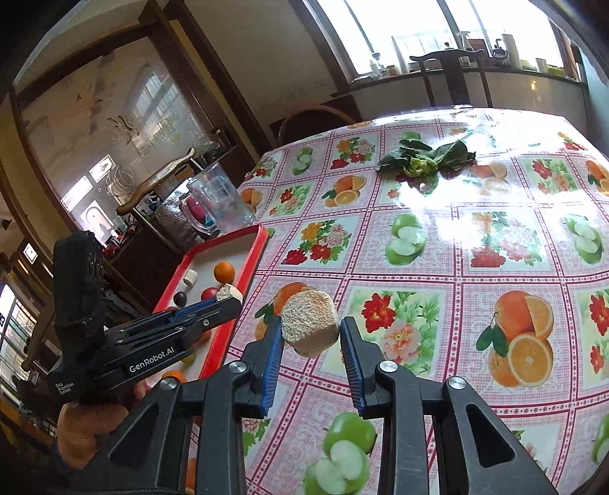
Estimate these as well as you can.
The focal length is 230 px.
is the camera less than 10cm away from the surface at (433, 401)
yes
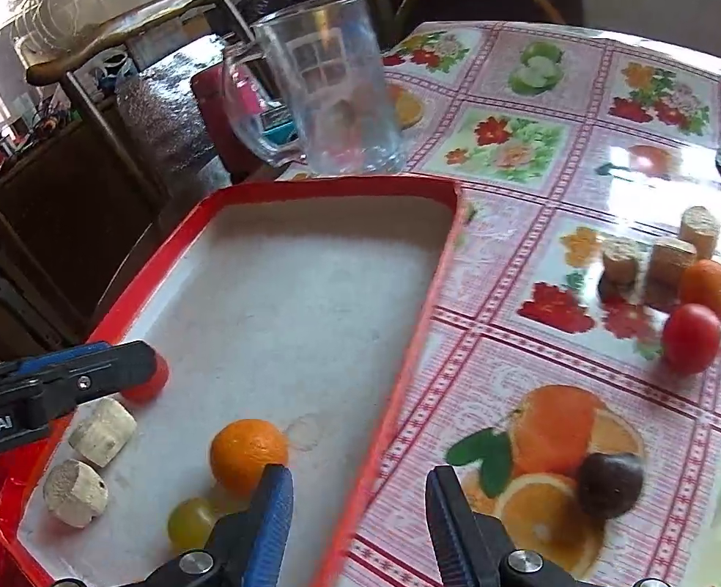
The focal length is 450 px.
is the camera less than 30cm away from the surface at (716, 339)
yes
